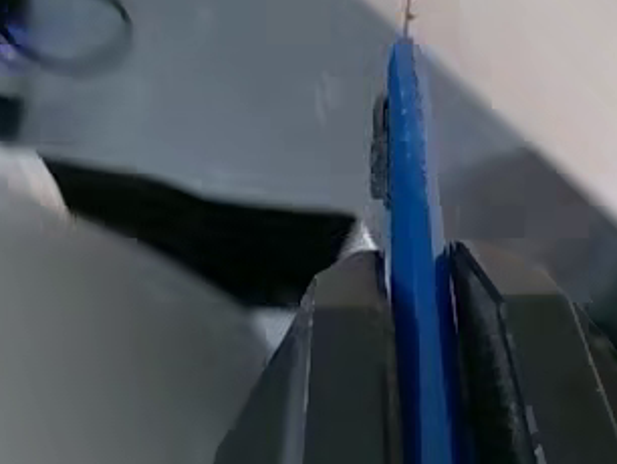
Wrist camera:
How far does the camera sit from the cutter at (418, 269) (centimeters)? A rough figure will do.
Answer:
8 cm
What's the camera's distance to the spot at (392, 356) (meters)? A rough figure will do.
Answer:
0.07 m
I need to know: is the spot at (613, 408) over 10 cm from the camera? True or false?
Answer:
false
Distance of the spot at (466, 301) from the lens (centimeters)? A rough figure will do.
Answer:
8 cm
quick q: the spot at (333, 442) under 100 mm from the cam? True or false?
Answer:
true
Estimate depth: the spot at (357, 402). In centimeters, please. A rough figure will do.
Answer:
6 cm
